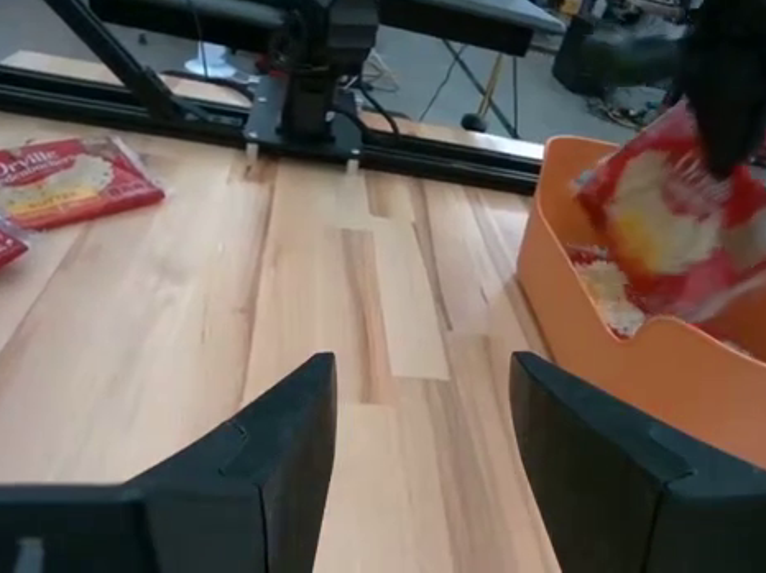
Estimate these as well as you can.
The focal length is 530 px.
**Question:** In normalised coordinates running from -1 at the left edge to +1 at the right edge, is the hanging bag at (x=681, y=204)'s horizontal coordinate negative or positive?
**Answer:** Positive

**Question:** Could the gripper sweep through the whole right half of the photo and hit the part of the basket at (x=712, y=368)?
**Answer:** Yes

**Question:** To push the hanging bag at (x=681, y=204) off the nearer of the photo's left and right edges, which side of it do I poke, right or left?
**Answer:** Left

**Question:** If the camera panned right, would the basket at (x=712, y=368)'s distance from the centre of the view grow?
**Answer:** No

